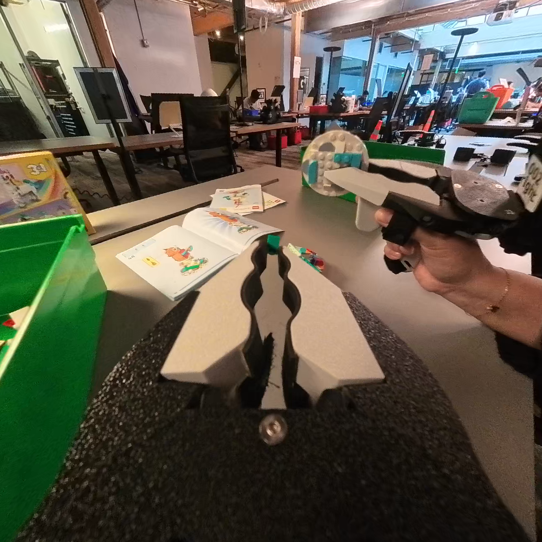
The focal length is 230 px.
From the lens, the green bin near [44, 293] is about 15 cm away.
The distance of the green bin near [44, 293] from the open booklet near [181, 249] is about 23 cm.
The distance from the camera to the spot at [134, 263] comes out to 36 cm.
